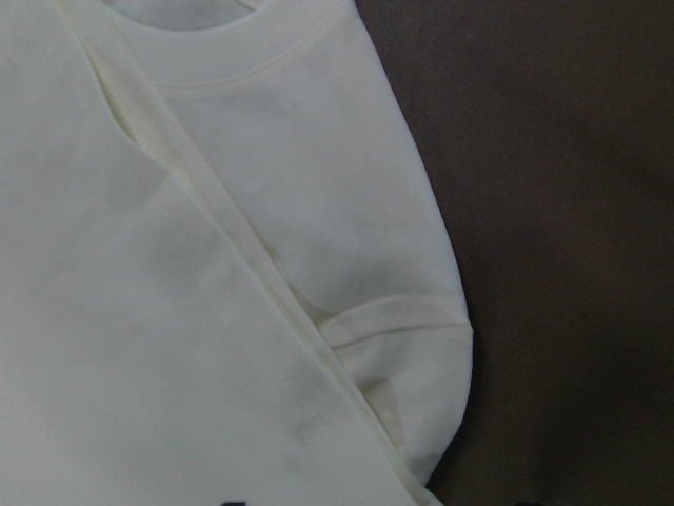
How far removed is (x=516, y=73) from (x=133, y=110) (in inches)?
5.71

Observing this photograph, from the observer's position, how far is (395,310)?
0.162m

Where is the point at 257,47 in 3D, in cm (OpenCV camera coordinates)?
(-3.0, -7.6, 18.1)

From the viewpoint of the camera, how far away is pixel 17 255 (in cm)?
20.9

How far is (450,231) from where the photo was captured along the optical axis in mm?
161

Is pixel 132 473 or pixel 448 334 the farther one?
pixel 132 473

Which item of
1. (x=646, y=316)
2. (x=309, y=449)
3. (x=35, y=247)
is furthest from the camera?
(x=35, y=247)

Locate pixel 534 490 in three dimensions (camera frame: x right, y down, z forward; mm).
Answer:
(60, 74, 150)

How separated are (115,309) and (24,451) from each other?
0.244 ft

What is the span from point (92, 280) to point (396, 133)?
0.134m

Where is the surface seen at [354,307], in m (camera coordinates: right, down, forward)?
(0.005, 0.019, 0.167)

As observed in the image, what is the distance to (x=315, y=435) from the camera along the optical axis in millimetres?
168

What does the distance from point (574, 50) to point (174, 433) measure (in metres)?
0.192

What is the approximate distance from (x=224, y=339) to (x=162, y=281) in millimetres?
34

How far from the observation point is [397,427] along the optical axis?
0.528 feet

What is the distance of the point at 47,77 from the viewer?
0.683 ft

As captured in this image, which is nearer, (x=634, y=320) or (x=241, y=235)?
(x=634, y=320)

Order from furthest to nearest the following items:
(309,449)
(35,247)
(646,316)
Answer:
(35,247) > (309,449) > (646,316)

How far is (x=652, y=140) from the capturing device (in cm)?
14.5

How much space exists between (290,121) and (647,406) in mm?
146

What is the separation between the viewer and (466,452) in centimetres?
15.6

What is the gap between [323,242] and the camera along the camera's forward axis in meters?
0.171
